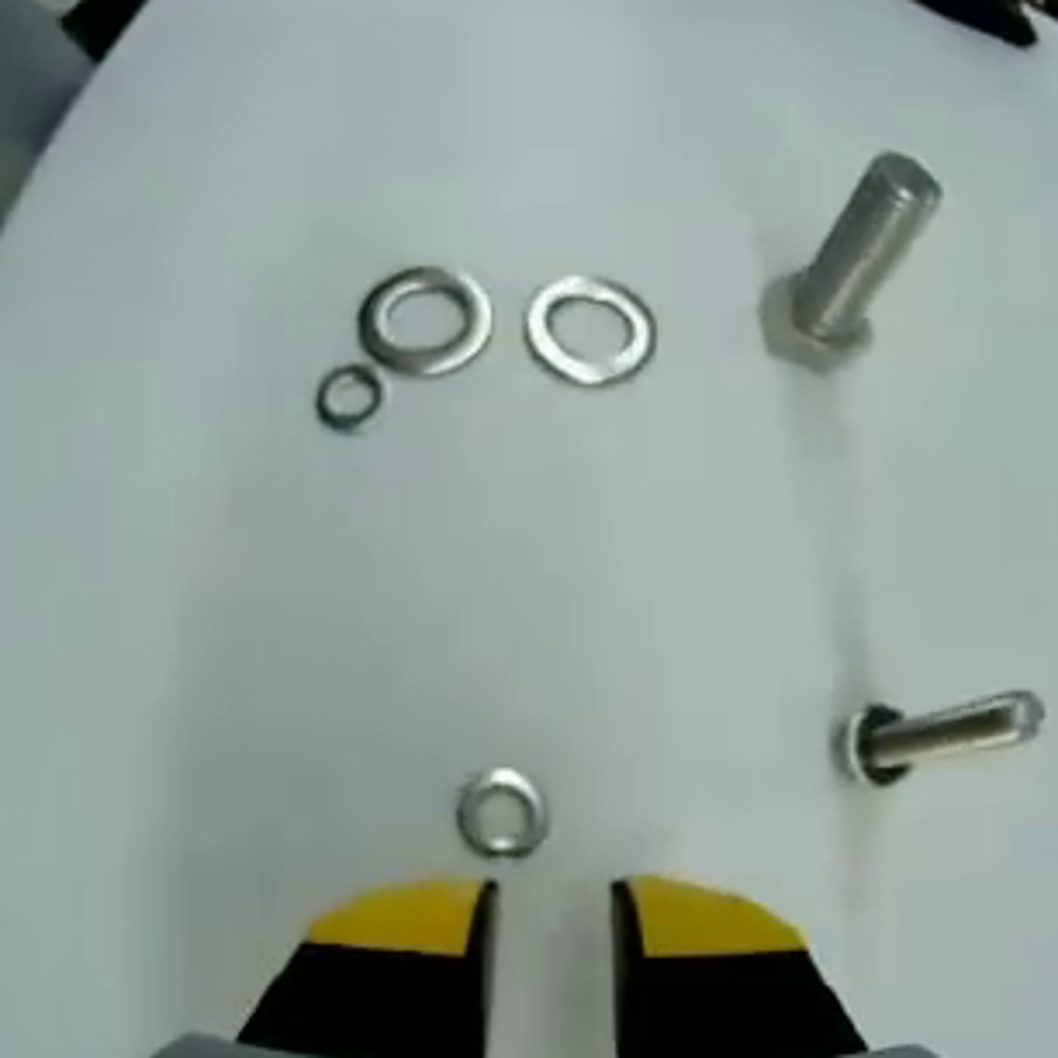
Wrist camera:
Prompt: distance camera the small washer seen at <592, 371>
Give it in cm. A rough figure will do.
Response: 18

Prompt: Does the small washer seen at <592, 371> have a width larger than 2 centimetres? Yes or no?
Response: yes

